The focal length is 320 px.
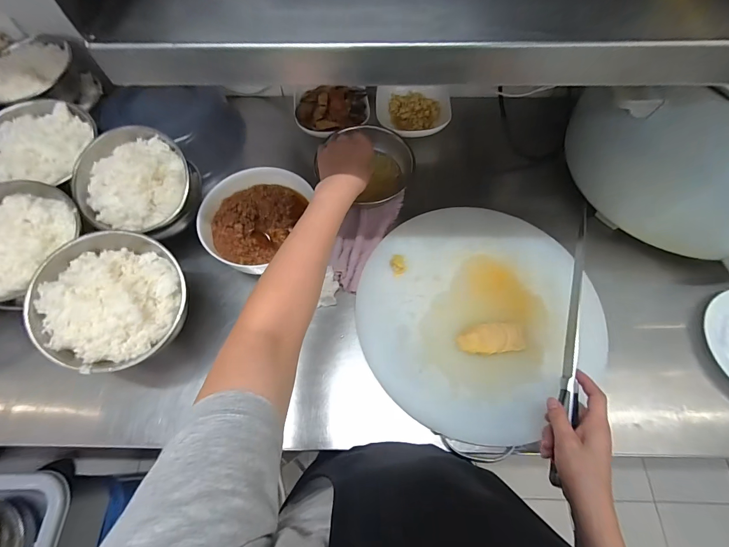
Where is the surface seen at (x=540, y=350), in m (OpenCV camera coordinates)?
(0.251, 0.109, 0.462)

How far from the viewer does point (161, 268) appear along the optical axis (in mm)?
414

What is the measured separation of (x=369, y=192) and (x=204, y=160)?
1.082ft

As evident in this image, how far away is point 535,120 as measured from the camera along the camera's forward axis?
675 millimetres

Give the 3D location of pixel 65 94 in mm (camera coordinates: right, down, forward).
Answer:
(-542, -324, 587)

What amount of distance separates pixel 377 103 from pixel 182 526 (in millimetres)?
731

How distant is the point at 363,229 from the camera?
0.573m

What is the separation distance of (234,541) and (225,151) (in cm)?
66.5

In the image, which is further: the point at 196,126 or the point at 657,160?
the point at 196,126

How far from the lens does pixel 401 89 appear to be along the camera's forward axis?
27.82 inches

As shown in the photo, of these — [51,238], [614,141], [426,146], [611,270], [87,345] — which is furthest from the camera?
[426,146]

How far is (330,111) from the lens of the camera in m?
0.646

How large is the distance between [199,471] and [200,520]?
0.027 m

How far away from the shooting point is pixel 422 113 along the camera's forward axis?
69.2 centimetres

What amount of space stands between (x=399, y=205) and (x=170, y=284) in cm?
39.3

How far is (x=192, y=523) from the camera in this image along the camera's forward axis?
0.501 ft

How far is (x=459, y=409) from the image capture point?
0.442 metres

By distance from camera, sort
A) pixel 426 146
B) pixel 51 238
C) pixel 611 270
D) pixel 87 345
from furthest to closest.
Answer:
1. pixel 426 146
2. pixel 611 270
3. pixel 51 238
4. pixel 87 345

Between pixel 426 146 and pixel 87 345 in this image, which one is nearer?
pixel 87 345

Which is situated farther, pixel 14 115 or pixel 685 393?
pixel 14 115

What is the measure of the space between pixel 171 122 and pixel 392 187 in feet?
1.366

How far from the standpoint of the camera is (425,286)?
1.680 ft

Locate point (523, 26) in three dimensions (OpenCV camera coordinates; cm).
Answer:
(14.0, -21.7, 28.4)
